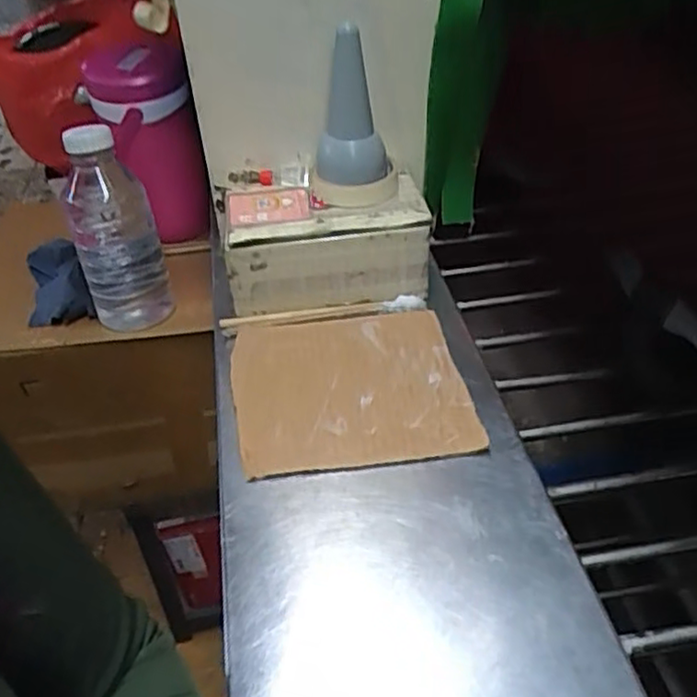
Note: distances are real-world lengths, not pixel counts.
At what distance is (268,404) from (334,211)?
0.196m

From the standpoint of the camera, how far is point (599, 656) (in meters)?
0.406

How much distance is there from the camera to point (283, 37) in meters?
0.631

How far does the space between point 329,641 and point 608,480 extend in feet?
0.890

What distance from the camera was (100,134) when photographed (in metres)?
0.684

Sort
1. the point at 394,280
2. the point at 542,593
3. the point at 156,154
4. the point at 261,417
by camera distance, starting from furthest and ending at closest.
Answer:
the point at 156,154 → the point at 394,280 → the point at 261,417 → the point at 542,593

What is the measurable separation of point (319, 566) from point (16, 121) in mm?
800

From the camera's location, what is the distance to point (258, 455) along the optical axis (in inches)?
20.59

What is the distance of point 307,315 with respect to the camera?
65.0 cm

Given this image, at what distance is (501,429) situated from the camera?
54.5 centimetres

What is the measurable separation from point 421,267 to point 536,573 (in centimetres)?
30.9

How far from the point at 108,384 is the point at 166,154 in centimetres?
29.0

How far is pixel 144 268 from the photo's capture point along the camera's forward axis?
31.48 inches

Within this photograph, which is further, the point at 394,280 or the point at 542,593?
the point at 394,280

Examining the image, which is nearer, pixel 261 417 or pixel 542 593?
pixel 542 593

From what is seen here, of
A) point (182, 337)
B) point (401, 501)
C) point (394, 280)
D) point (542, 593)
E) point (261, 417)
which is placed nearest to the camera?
point (542, 593)

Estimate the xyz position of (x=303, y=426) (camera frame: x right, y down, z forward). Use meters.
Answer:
(-0.036, 0.062, 0.547)

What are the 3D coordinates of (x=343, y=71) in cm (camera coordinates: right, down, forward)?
(-0.4, -24.1, 59.4)

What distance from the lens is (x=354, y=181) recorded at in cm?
65.8

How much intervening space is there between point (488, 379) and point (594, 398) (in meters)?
0.149

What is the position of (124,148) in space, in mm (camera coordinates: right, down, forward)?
(-284, -253, 865)

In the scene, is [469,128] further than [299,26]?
Yes

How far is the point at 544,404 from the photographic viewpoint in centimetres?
72.1
